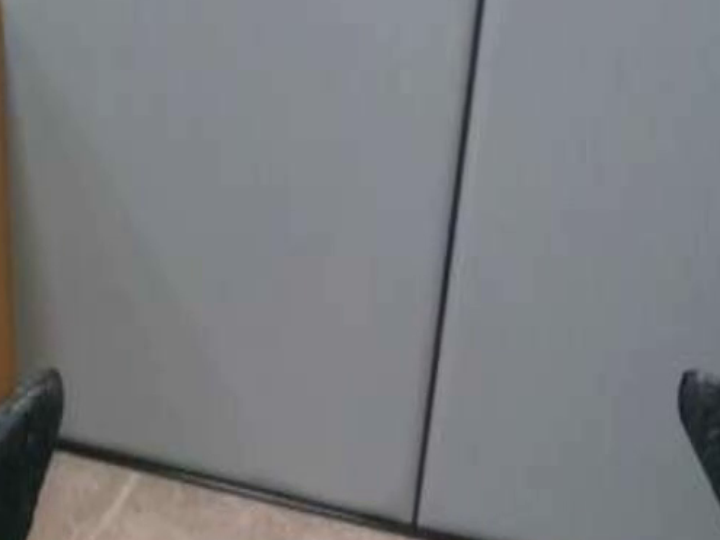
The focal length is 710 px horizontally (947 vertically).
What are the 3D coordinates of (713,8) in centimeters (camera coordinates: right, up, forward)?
(32.9, 18.3, 70.9)

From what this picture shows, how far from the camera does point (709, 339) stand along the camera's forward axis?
2.537ft

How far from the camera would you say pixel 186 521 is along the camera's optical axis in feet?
2.690

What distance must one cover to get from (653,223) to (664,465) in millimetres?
210

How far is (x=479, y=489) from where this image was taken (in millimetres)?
849

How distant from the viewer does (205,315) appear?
852mm

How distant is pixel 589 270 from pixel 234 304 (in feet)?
1.317

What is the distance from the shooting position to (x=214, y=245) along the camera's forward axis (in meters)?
0.833

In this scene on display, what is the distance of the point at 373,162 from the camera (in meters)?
0.786

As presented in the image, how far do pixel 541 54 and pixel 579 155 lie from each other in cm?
8.6

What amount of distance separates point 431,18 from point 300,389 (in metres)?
0.349

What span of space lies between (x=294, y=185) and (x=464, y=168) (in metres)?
0.187

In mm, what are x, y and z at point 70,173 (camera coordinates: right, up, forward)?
(-351, 87, 840)

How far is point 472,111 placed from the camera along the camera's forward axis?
76.2 cm

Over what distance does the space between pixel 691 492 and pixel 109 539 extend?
662mm

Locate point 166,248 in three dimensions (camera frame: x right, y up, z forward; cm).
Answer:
(-23.5, 1.9, 84.3)

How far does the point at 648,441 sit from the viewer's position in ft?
2.645

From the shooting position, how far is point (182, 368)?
34.33 inches
